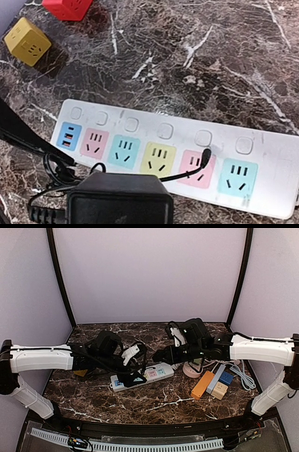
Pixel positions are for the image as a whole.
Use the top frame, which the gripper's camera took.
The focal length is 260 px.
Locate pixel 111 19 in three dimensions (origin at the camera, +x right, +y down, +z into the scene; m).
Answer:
(-0.062, -0.153, 0.399)

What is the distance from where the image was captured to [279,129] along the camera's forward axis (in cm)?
25.2

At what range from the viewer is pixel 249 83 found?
280 millimetres

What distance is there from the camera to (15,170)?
0.375 m

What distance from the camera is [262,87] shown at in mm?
273

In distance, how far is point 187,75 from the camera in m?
0.314

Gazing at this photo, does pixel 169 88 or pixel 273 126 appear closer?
pixel 273 126

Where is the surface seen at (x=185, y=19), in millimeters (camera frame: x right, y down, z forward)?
(52, -130, 343)

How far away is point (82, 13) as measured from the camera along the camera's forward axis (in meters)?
0.424

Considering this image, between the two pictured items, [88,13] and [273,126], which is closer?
[273,126]

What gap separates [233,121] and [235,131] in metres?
0.036

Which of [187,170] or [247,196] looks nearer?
[247,196]

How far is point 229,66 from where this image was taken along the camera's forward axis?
29.6 centimetres

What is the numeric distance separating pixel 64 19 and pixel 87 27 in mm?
59

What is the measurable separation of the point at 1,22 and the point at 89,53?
0.354 m

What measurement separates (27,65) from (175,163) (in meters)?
0.355

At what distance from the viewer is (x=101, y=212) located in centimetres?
7.8
